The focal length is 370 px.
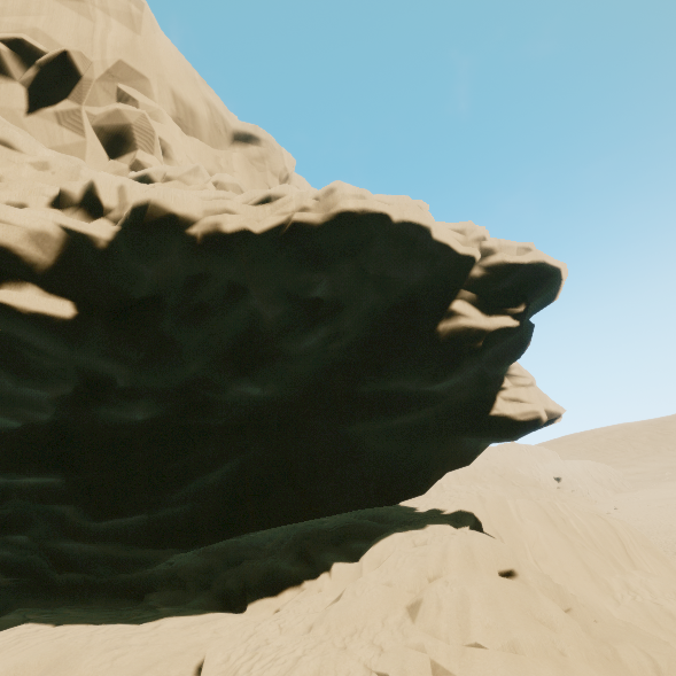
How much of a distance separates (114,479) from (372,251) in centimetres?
827

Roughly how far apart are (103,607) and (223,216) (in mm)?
10435

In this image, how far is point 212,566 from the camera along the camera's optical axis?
471 inches

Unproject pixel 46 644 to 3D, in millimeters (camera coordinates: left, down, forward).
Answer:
(5083, 5341, 6282)

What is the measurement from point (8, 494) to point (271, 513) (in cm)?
661

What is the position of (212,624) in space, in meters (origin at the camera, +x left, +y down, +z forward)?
(2.72, 6.24, 7.90)

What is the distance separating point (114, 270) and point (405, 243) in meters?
6.35

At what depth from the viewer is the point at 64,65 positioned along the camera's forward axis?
55.4ft

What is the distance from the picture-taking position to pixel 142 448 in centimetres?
889

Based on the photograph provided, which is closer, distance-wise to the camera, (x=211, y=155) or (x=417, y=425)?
(x=417, y=425)

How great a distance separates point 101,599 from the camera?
34.4ft

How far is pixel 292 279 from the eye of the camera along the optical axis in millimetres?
8415

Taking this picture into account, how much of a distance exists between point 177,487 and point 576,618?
939 centimetres

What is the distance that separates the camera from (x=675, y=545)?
28.9m

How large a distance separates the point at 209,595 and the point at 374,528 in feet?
19.4

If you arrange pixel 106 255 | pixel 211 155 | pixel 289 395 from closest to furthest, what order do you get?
1. pixel 106 255
2. pixel 289 395
3. pixel 211 155

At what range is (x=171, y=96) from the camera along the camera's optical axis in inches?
869

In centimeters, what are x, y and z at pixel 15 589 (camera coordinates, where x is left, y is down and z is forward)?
(940, 732, 1049)

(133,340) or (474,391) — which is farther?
(474,391)

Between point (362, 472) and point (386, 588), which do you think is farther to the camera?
point (362, 472)

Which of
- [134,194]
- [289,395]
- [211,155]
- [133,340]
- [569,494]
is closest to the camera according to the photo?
[133,340]

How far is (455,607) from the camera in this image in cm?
598

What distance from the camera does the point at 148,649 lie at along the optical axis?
6.20 m
